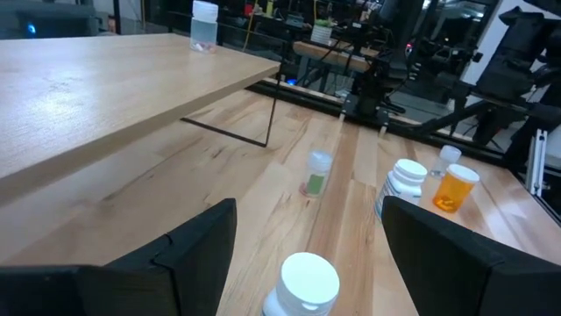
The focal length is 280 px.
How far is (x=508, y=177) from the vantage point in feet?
2.074

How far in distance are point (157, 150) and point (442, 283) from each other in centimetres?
42.7

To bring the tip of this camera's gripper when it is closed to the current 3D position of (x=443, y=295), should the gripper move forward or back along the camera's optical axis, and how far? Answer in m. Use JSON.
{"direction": "back", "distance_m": 0.038}

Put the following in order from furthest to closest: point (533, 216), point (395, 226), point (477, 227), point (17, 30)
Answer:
point (17, 30) → point (533, 216) → point (477, 227) → point (395, 226)

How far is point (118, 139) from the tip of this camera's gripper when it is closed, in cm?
12.4

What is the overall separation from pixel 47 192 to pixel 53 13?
11.200ft

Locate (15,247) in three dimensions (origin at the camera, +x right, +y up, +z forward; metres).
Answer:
(-0.236, -0.075, 0.248)

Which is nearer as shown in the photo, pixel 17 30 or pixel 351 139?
pixel 351 139

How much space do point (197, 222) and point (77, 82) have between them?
19.7 centimetres

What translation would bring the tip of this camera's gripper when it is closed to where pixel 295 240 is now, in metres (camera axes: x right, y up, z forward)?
(0.004, -0.072, 0.217)

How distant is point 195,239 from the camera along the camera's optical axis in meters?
0.071

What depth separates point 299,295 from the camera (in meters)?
0.168

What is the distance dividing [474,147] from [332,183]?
0.489 metres

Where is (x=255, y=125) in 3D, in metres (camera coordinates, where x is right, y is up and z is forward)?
(-0.057, 0.073, 0.585)

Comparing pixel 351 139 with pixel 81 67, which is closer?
pixel 81 67

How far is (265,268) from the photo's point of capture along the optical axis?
285 mm

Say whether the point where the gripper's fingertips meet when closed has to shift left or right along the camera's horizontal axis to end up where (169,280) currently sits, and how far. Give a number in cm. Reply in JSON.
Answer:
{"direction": "left", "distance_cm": 3.3}

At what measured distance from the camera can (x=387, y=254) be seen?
0.338 m

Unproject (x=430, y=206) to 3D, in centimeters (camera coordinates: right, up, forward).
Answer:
(23.7, -7.2, 45.4)

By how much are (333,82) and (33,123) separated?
7.784 feet

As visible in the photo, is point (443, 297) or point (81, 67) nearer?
point (443, 297)

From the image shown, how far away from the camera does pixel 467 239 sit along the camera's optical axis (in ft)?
0.228

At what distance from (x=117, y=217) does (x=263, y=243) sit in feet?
0.520

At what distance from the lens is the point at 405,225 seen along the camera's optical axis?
0.088m

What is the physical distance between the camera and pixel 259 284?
10.48 inches

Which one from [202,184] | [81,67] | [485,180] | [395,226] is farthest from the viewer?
[485,180]

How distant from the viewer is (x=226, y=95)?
0.285 meters
